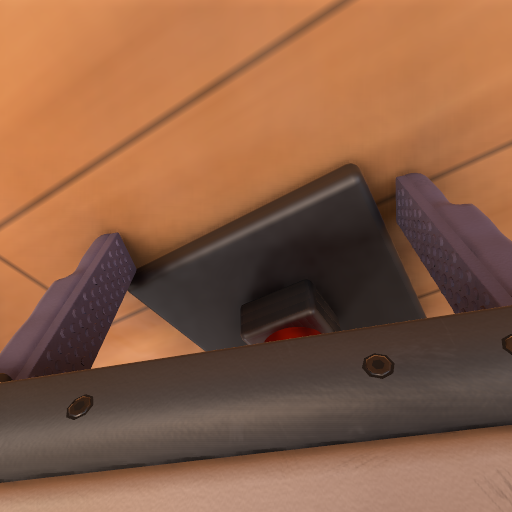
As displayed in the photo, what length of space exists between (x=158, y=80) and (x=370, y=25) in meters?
0.064

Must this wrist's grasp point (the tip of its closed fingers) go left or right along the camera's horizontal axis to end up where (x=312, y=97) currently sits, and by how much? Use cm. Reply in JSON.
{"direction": "right", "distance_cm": 1.8}

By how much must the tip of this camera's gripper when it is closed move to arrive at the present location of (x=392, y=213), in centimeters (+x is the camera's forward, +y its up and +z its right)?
(0.1, 0.5, 5.6)

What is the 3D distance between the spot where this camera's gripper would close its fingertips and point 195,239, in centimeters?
2.6

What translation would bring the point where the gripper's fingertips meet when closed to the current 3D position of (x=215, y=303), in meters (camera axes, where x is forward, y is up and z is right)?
(0.018, -0.034, -0.018)

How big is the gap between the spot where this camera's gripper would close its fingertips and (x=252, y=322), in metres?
0.041

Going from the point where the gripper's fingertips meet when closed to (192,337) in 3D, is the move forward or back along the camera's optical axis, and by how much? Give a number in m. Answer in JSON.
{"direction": "forward", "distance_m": 0.035}

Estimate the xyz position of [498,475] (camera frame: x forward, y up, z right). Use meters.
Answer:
(0.042, -0.025, 0.027)

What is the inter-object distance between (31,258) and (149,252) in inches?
2.03

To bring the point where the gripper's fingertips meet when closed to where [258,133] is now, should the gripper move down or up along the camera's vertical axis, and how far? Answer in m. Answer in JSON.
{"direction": "up", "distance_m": 0.030}

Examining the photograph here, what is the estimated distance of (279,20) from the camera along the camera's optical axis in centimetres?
10.5

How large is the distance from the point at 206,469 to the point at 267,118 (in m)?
0.105

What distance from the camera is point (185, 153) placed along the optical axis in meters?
0.131

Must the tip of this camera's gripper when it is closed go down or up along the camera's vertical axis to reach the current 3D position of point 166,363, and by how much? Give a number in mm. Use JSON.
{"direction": "down", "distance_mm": 32}

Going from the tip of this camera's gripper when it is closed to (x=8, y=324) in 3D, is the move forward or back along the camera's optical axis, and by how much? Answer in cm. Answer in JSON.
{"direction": "forward", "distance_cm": 4.2}

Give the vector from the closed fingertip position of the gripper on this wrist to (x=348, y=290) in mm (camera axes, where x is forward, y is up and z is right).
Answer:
(15, -27, 41)

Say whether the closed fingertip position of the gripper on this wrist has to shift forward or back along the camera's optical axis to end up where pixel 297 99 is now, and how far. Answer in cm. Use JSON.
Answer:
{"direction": "back", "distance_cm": 3.2}

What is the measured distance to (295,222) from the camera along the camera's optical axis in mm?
139

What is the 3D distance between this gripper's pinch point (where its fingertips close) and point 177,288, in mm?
44

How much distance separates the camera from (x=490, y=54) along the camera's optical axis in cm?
11.3
